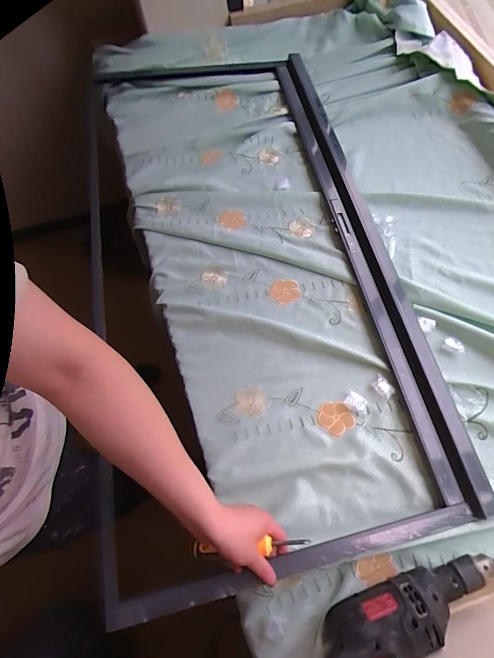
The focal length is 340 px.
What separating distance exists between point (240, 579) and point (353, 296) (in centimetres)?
52.5

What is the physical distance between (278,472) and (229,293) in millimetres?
358

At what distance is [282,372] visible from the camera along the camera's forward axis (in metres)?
0.643

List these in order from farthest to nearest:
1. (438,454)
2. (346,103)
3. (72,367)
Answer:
1. (346,103)
2. (438,454)
3. (72,367)

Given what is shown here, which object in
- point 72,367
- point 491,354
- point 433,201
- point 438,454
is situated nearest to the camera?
point 72,367

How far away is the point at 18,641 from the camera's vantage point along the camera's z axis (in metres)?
1.124

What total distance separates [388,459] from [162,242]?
2.057ft

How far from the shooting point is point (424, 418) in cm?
58.0

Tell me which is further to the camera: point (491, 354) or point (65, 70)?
point (65, 70)

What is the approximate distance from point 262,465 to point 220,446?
0.079 metres

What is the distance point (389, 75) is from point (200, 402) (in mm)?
1036

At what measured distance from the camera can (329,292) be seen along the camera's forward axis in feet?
2.320

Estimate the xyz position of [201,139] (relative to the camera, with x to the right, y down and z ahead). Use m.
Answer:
(-0.113, -0.465, 0.847)

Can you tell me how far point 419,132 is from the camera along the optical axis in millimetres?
879

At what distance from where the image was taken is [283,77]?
3.007 feet

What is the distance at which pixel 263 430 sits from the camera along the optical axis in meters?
0.603

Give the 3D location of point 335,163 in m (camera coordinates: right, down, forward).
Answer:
(0.207, -0.387, 0.799)

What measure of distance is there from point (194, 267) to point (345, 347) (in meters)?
0.352

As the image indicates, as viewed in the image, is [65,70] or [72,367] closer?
[72,367]

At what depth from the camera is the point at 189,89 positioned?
903 millimetres

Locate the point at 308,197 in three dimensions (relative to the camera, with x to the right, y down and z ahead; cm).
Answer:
(14.3, -30.4, 78.9)

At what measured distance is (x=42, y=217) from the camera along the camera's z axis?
4.986 feet
